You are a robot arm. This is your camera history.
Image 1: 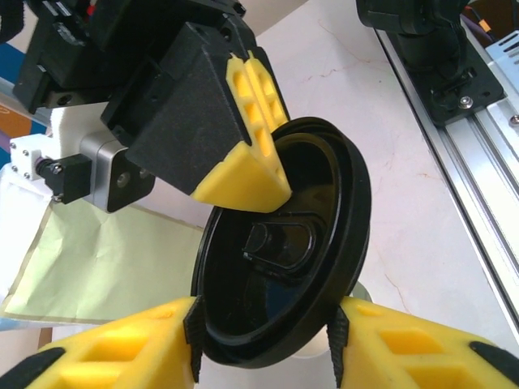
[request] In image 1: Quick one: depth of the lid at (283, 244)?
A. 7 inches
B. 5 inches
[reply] B
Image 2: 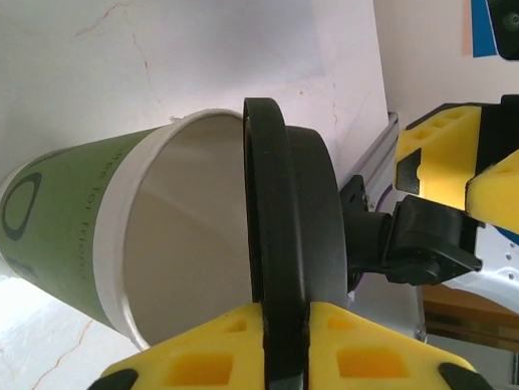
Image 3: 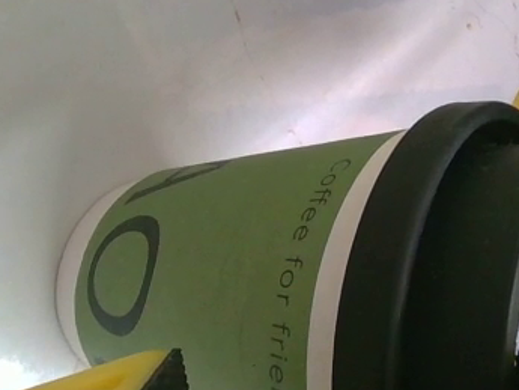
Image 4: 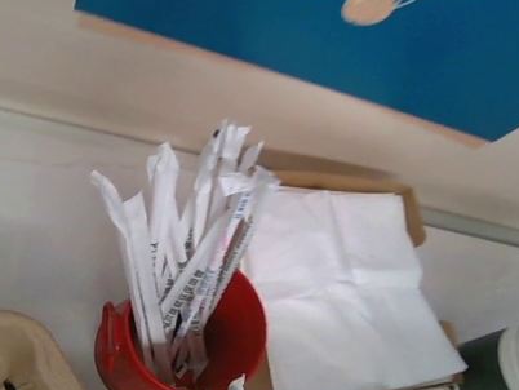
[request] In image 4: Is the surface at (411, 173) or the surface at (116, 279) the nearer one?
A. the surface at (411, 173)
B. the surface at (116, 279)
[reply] B
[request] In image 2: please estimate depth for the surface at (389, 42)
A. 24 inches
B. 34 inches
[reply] A
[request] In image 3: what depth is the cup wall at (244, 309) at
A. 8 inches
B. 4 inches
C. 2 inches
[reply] B
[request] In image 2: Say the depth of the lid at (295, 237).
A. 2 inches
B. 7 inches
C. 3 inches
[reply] C
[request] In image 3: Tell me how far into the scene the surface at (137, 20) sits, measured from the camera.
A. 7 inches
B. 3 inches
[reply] A
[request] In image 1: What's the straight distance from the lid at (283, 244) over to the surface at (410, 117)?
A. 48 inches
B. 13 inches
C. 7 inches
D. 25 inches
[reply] B
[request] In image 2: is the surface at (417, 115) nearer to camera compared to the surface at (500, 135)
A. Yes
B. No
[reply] B
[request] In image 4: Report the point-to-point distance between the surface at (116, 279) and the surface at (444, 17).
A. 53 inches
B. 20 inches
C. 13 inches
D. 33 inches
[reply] C
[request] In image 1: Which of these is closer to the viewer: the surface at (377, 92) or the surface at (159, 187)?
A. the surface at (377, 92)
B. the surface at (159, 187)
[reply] A
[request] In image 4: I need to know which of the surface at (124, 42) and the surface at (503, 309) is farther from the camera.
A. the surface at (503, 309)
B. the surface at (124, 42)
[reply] A
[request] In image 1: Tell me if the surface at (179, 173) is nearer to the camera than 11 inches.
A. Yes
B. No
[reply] A
